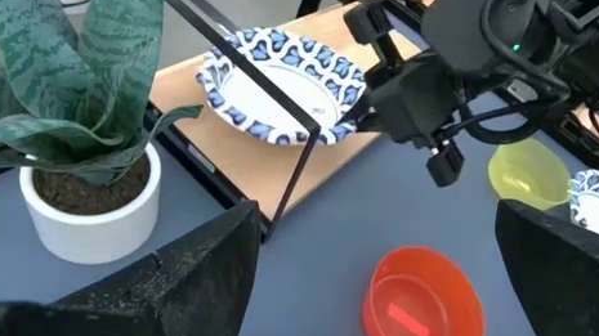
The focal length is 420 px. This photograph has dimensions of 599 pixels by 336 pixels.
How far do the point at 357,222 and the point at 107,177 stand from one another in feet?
0.893

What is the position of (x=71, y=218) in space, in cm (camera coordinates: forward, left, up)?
(32.6, 16.7, -3.7)

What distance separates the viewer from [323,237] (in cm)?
46.6

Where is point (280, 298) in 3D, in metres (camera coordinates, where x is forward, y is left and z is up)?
(0.412, 0.017, -0.125)

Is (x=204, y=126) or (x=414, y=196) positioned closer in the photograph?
(x=204, y=126)

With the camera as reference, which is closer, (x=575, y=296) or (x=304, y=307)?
(x=575, y=296)

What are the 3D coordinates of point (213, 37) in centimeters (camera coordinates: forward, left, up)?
(31.6, 6.4, 9.8)

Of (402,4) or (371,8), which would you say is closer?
(371,8)

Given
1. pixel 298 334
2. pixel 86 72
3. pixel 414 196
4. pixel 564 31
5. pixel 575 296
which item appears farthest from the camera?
pixel 414 196

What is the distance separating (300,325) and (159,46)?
10.78 inches

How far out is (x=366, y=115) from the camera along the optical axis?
38.5cm

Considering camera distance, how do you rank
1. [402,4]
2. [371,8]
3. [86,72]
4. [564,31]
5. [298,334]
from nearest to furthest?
[564,31] → [86,72] → [371,8] → [298,334] → [402,4]

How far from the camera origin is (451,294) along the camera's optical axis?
43.7 cm

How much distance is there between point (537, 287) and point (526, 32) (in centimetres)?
20.6

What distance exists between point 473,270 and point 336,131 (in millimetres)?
256

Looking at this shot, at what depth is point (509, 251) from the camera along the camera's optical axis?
9.6cm

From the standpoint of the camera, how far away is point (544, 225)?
82 mm

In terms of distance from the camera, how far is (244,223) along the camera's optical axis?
9.4cm

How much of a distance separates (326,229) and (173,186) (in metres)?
0.171

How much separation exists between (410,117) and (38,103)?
0.799ft

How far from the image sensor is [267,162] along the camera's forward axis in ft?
1.452

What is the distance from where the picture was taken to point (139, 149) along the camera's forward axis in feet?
0.836

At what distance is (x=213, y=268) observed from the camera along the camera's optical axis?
79mm
